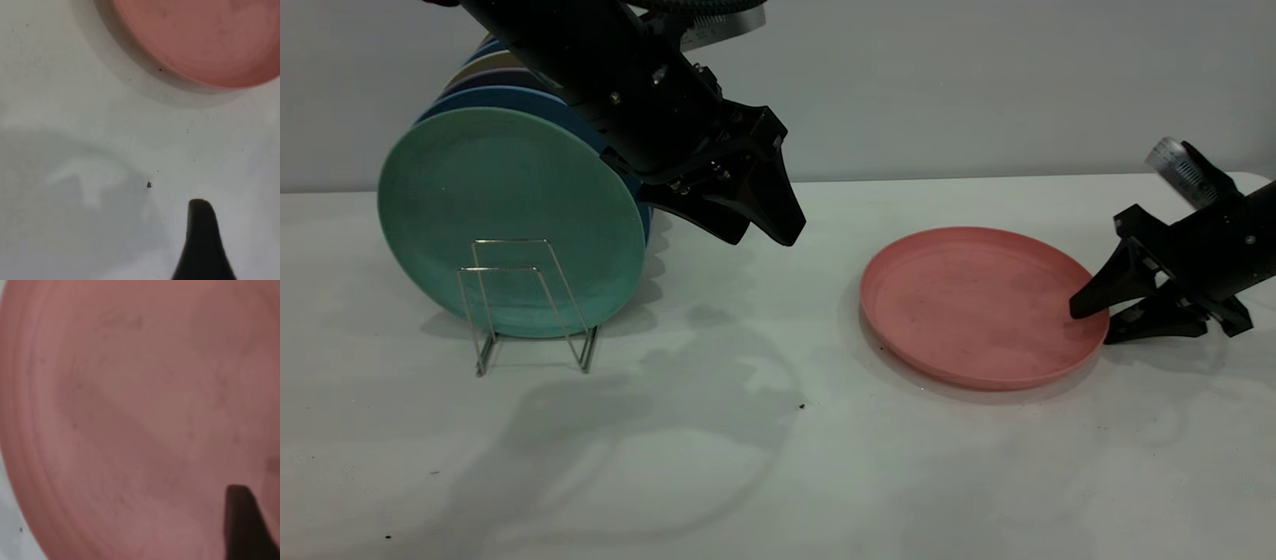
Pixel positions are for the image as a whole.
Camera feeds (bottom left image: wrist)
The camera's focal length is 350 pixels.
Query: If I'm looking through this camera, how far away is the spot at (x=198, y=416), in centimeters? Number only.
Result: 13.9
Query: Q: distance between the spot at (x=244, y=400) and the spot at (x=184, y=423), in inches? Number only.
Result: 1.1
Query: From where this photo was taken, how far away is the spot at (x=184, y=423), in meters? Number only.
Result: 0.145
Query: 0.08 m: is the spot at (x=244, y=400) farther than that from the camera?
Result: yes
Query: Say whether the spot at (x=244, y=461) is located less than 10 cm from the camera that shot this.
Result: no
